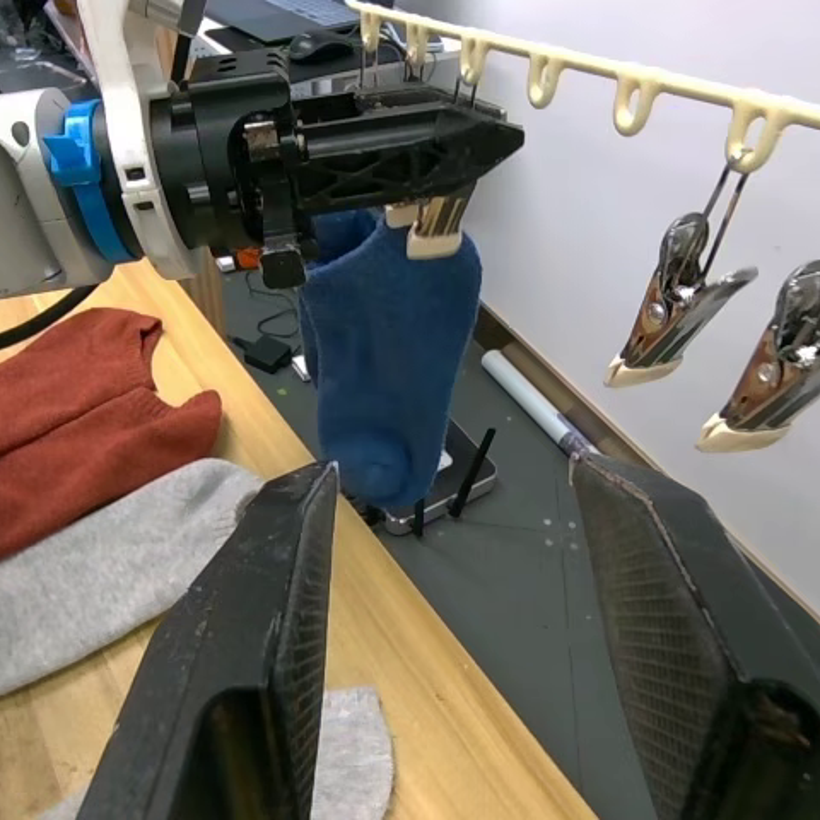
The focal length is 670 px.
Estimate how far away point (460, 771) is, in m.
0.294
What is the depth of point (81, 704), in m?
0.307
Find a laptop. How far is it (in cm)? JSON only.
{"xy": [272, 33], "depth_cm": 110.4}
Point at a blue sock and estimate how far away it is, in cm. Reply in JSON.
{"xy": [386, 316], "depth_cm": 35.4}
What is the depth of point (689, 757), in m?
0.065
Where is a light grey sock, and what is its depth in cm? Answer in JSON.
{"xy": [11, 622], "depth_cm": 32.5}
